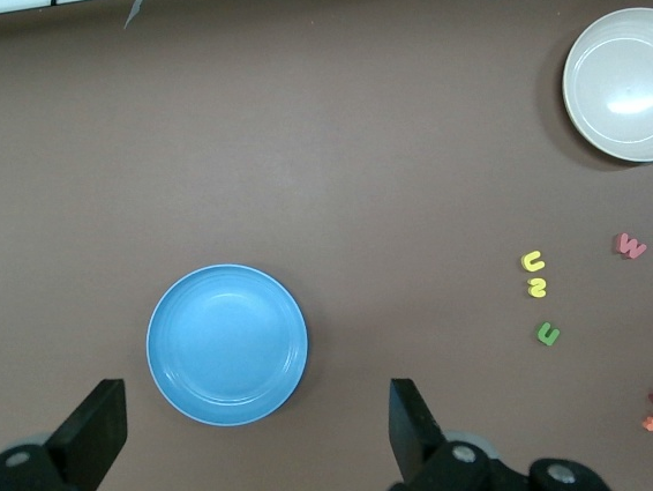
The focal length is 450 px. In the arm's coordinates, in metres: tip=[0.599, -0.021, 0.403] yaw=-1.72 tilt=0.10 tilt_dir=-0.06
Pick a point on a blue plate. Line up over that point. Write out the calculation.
Blue plate: pixel (226, 344)
Where the gripper would land: (283, 271)
Offset right in the image ≈ -0.073 m
Offset up in the image ≈ -0.091 m
Image right, in the arm's axes = (cos(yaw), sin(yaw)) = (cos(-1.72), sin(-1.72)) = (-0.149, -0.989)
Image up, in the arm's axes = (-sin(yaw), cos(yaw)) = (0.989, -0.149)
Move = offset right × image right + offset up × image up = -0.073 × (-0.149, -0.989) + (-0.091) × (0.989, -0.149) = (-0.079, 0.086) m
Goal = tip + move = (0.599, -0.021) + (-0.079, 0.086) = (0.520, 0.065) m
Length of the move = √((-0.079)² + 0.086²) = 0.117 m
Lined up already (within 0.02 m)? 0.117 ≥ 0.02, so no
